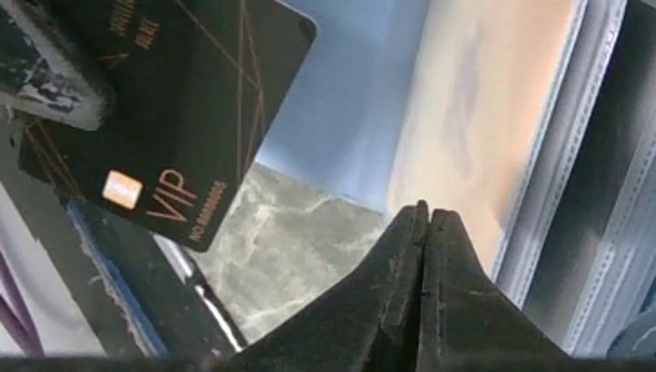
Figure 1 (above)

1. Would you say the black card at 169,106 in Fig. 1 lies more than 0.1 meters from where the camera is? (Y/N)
Y
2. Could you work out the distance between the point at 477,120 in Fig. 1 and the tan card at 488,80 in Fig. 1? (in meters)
0.010 meters
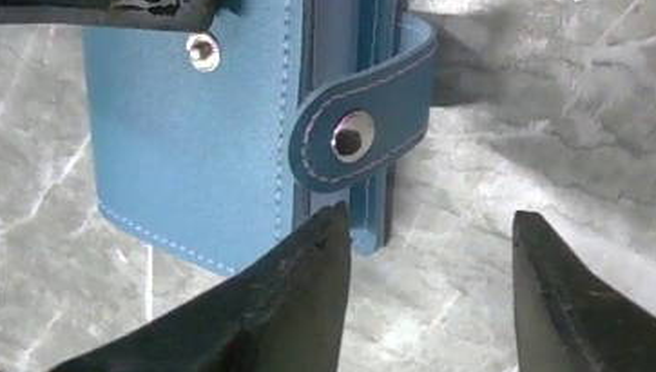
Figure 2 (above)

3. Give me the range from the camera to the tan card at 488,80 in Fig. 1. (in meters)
0.157 meters
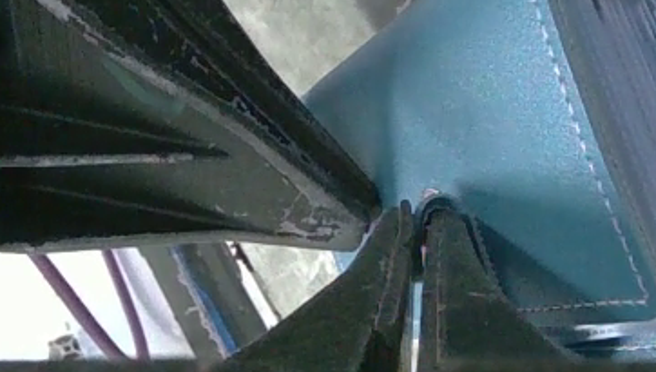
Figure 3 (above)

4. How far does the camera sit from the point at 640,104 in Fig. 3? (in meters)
0.119 meters
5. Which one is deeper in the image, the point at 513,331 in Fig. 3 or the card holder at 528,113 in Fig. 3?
The card holder at 528,113 in Fig. 3
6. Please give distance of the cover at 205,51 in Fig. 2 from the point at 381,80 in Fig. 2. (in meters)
0.044 meters
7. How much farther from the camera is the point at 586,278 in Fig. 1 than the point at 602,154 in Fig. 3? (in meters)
0.044 meters
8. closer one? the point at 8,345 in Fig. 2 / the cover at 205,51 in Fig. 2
The cover at 205,51 in Fig. 2
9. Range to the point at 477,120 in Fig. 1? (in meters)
0.162 meters
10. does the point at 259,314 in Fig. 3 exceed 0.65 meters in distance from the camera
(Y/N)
N
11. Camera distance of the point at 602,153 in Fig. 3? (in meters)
0.112 meters
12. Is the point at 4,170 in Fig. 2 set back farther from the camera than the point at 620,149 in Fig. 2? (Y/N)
Y
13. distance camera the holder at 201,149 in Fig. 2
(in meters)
0.181 meters
